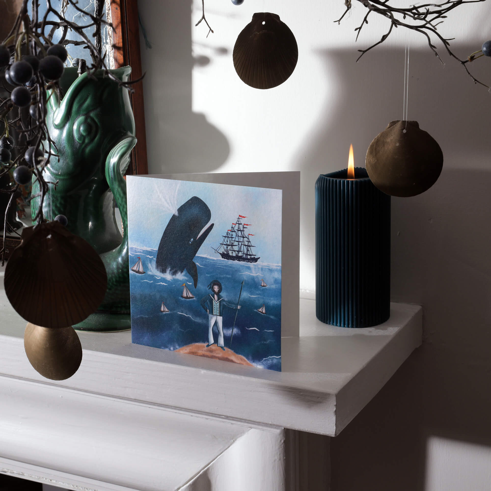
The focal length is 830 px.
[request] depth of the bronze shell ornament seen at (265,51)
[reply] The camera is separated from the bronze shell ornament seen at (265,51) by 75.0cm.
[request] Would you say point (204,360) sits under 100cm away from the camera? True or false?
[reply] true
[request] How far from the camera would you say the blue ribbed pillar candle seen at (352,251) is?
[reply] From the viewpoint of this photo, the blue ribbed pillar candle seen at (352,251) is 76.1cm away.
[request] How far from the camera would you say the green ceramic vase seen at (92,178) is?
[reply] The green ceramic vase seen at (92,178) is at a depth of 78.0cm.
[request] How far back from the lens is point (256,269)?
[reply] The estimated depth of point (256,269) from the camera is 67.8cm.
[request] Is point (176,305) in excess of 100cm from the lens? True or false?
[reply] false
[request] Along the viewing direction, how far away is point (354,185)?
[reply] The depth of point (354,185) is 75.0cm.
